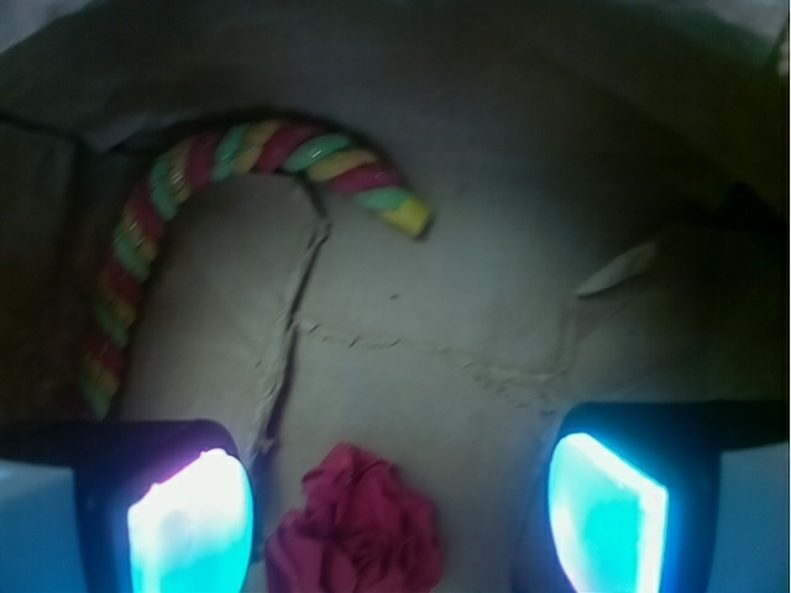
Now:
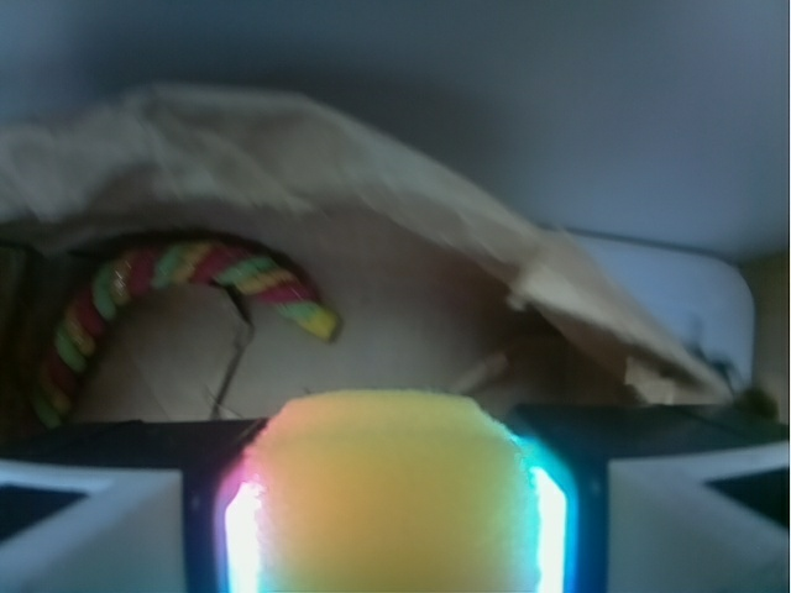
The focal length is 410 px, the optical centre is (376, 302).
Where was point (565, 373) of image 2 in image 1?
[717, 273]
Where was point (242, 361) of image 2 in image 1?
[318, 264]
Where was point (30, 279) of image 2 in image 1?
[82, 178]
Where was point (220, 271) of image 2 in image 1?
[289, 153]
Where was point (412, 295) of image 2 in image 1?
[521, 179]
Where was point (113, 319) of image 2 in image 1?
[173, 218]
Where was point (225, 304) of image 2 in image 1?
[296, 199]
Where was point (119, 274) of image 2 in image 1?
[177, 167]
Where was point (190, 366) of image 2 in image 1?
[261, 271]
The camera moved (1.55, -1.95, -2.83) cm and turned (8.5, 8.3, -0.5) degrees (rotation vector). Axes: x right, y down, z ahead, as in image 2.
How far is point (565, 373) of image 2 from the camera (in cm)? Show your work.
Same point in image 1: (717, 273)
Lens distortion: too large to triangulate
Depth by eye ≈ 17.9 cm
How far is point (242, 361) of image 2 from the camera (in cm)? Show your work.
Same point in image 1: (318, 264)
Lens distortion: small
Corrected for the turn = (318, 264) rotated by (-8.5, -8.3, 0.5) degrees = (256, 324)
Disparity in y = 324 − 361 = -37 px
Pixels from centre = 324 − 302 = 22 px
Depth = (focal length × move down − pixels from centre × move ahead) ÷ disparity = (410 × (-1.95) − 22 × (-2.83)) ÷ (-37) = (-799.5 − (-62.26)) ÷ (-37) = -737.24 ÷ (-37) = 19.9 cm
